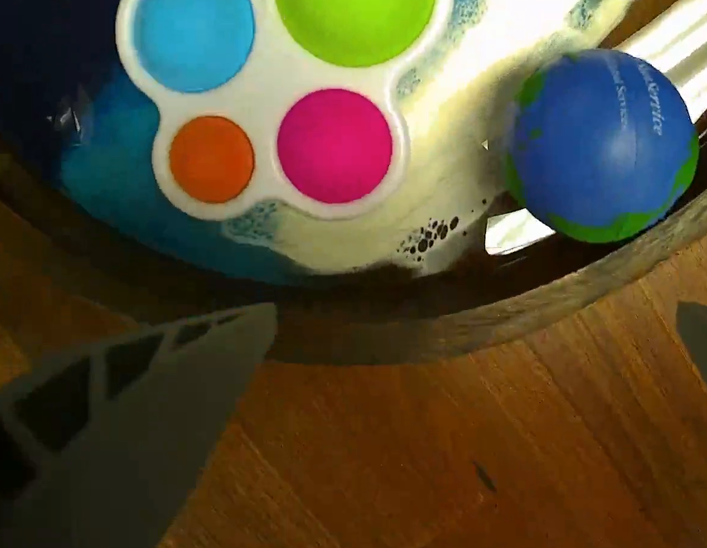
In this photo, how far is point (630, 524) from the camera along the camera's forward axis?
269 mm

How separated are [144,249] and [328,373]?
9.1 cm

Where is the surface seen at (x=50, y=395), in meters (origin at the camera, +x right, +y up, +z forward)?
(-0.040, -0.016, 0.082)

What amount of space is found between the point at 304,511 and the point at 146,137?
178 millimetres

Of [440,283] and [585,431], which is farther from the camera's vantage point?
[585,431]

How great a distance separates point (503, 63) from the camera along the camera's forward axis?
0.695ft

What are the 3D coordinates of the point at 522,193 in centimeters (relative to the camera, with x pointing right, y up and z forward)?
(5.2, 2.4, 18.1)

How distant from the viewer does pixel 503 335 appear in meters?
0.205

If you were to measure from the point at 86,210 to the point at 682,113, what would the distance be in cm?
22.7

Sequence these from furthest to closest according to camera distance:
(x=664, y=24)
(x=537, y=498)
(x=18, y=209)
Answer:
(x=537, y=498), (x=18, y=209), (x=664, y=24)

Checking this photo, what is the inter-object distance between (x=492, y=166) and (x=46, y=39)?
0.188 m

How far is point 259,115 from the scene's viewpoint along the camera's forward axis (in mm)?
224

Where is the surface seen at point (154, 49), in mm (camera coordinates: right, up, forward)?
(-78, 82, 222)

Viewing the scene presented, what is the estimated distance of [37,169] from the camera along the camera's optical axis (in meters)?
0.249

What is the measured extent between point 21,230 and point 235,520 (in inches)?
6.37

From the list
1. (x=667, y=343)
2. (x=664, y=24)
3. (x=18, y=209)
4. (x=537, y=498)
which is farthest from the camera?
(x=537, y=498)

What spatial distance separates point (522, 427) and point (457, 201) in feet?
0.354

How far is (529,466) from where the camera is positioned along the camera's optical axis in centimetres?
26.8

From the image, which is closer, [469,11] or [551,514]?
[469,11]

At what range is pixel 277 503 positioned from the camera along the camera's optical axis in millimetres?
288

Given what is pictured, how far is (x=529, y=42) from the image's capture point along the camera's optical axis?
8.19 inches

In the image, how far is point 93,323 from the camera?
27.8cm

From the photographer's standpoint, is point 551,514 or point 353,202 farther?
point 551,514
